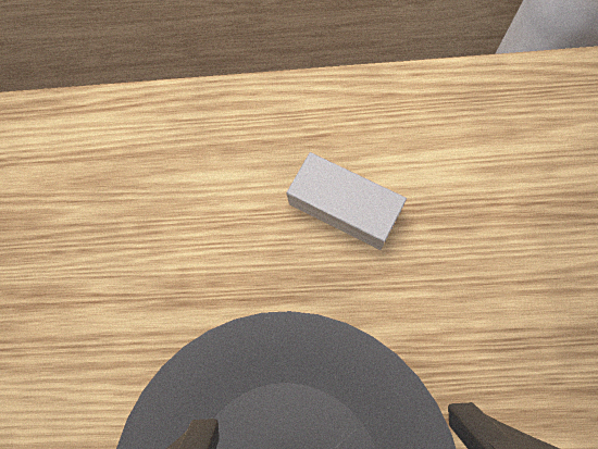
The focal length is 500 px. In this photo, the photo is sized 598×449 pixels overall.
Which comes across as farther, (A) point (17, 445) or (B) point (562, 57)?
(B) point (562, 57)

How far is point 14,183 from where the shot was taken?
1.455ft

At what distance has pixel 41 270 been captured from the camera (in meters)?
0.420

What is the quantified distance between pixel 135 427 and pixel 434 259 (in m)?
0.259

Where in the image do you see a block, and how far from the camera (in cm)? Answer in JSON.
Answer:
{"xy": [345, 200], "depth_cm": 38.8}

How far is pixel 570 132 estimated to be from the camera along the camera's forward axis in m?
0.425

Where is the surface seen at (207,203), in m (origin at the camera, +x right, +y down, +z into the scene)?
(-0.078, -0.018, 0.427)

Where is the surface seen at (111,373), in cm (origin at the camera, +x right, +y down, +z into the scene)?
(-14.8, 11.7, 39.3)

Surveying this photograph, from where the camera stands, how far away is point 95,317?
1.331ft

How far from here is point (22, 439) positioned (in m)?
0.383

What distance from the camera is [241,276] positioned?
1.338ft

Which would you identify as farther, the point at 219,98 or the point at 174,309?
the point at 219,98

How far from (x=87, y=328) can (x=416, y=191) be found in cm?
29.2

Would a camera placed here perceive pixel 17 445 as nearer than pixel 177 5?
Yes

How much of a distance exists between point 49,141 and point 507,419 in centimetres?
44.4

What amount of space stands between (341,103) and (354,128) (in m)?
0.027

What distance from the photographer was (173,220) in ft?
1.394

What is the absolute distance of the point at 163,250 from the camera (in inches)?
16.46
